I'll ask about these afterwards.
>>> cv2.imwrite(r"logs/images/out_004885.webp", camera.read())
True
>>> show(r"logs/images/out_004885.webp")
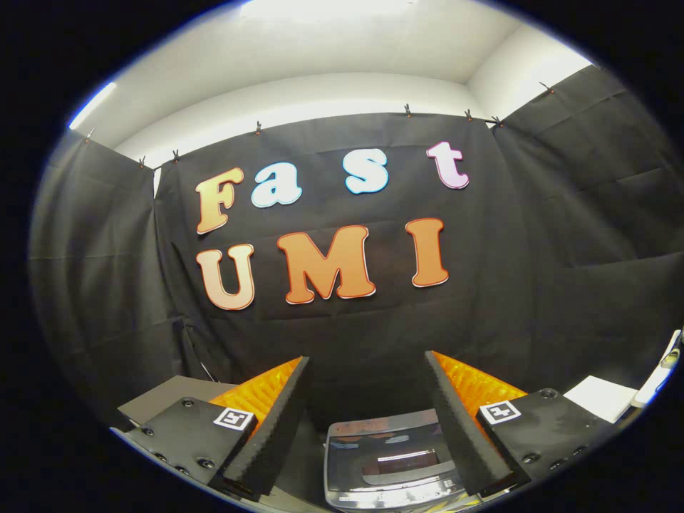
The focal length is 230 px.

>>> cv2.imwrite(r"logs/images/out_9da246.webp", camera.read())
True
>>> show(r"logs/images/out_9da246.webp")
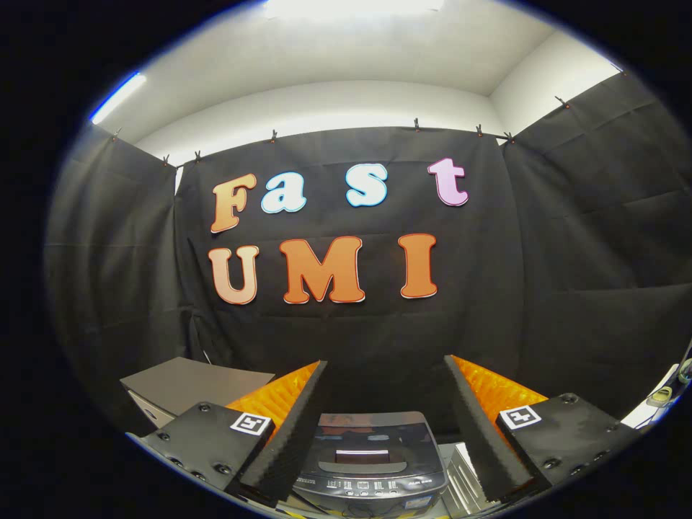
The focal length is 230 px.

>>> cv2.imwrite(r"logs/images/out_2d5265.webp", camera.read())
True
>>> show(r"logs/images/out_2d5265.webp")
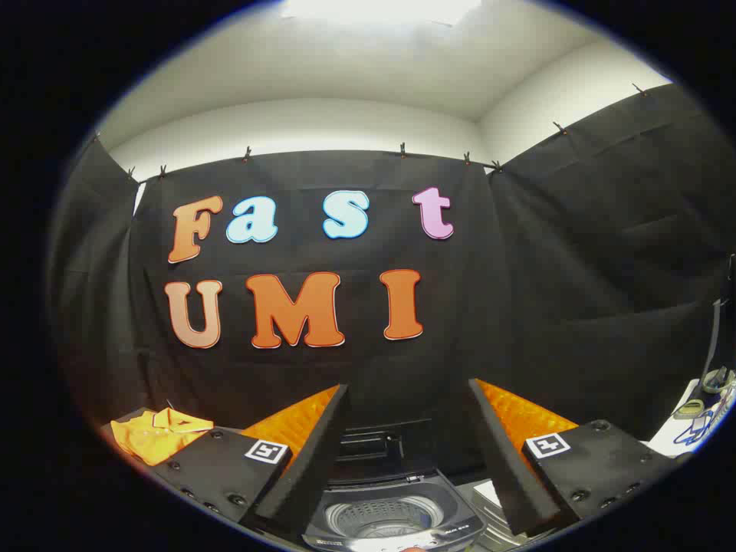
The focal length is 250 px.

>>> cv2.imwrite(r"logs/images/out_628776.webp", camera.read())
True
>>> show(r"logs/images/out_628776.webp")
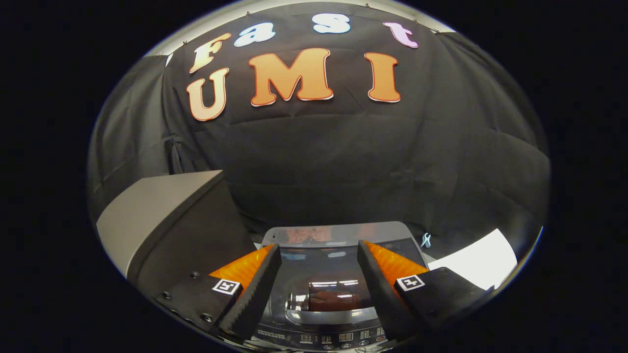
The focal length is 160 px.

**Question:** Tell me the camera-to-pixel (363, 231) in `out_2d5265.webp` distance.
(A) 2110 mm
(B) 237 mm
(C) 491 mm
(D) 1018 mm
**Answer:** D

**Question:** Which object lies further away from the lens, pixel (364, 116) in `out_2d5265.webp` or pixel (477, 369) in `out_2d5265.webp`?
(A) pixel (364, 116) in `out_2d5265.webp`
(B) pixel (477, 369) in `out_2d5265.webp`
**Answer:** A

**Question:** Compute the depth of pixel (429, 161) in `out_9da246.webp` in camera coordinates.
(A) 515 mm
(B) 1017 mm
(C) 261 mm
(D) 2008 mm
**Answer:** B

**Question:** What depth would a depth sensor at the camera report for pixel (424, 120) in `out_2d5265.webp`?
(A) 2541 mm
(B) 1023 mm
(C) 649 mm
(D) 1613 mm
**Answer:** D

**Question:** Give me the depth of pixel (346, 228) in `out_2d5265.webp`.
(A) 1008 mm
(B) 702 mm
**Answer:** A

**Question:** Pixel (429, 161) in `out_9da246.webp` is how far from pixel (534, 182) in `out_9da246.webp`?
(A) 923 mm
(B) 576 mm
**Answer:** B

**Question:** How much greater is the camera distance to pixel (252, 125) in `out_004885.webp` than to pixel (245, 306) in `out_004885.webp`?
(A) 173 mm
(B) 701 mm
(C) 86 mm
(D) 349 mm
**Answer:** A

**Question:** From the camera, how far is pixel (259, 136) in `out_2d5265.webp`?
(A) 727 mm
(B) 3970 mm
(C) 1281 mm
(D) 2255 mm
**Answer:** C

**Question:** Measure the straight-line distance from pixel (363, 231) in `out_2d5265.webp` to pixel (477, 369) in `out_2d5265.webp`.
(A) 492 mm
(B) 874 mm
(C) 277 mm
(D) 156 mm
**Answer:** B

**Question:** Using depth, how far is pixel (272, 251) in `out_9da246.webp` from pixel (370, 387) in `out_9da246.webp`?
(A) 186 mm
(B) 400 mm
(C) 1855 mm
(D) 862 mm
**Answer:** D

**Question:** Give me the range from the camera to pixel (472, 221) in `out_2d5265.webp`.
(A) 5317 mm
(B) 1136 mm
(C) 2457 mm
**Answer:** B

